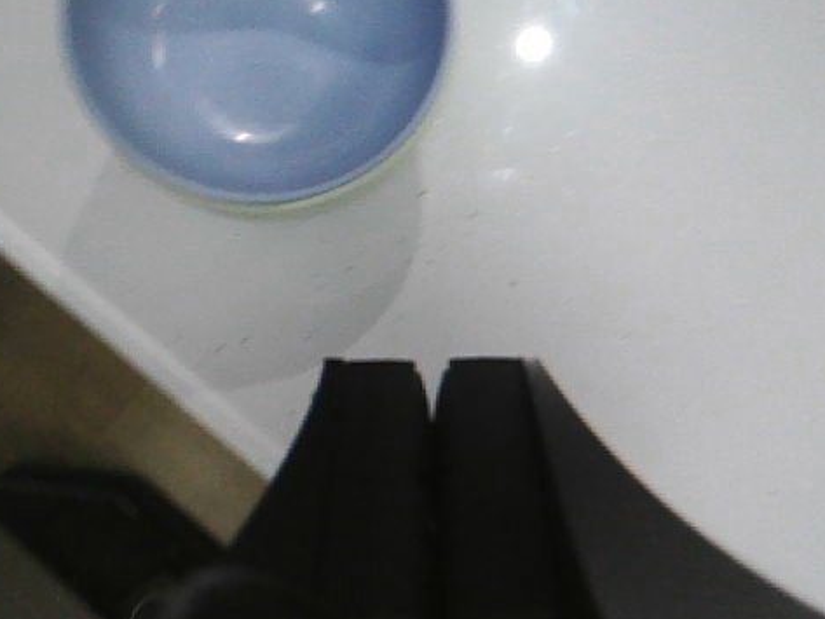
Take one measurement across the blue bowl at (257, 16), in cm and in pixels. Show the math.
Physical size: about 13.4 cm
Edge pixels: (63, 14), (447, 14)
Size in the image = 447 - 63 = 384 px
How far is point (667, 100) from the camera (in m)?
0.37
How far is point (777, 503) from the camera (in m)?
0.31
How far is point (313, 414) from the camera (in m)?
0.10
